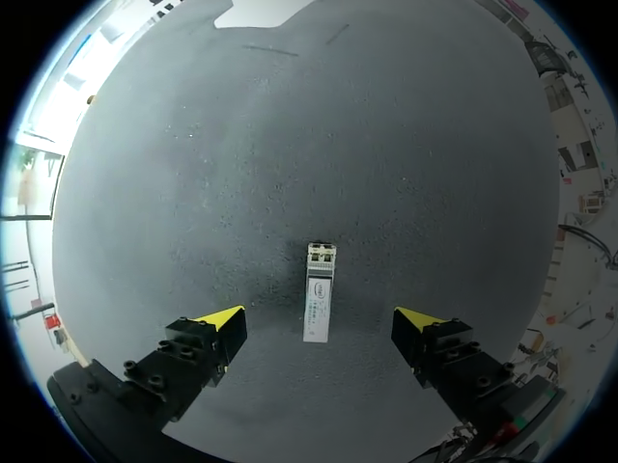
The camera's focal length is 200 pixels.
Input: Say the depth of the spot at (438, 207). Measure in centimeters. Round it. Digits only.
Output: 11
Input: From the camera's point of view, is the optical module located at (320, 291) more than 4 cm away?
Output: Yes
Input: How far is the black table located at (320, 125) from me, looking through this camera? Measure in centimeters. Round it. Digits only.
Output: 11
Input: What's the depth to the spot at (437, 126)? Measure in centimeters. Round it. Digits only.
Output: 11
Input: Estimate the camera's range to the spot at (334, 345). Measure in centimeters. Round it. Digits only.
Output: 11
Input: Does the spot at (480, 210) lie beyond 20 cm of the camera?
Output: No
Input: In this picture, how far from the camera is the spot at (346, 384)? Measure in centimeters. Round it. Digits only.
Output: 11
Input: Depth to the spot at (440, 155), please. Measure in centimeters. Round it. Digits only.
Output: 11
